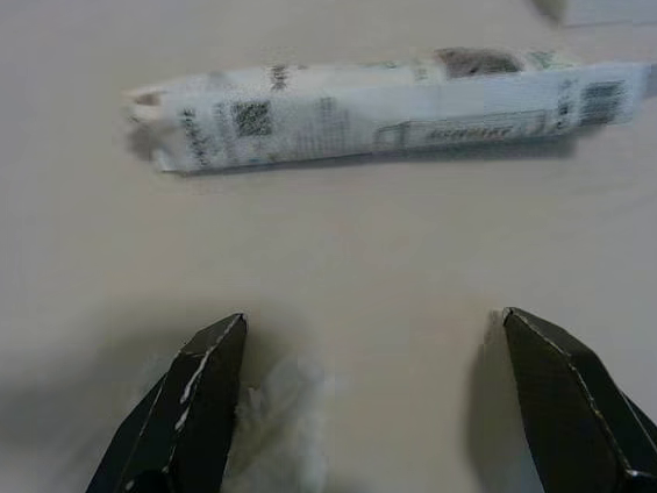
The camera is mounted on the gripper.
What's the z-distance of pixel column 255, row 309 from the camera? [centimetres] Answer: 10.9 centimetres
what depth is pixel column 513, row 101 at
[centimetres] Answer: 11.6 centimetres
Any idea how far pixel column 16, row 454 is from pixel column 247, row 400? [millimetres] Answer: 47 millimetres
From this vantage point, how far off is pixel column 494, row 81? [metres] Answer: 0.115 metres
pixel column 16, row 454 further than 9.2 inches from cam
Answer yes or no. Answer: no
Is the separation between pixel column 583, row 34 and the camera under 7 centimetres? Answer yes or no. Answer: no
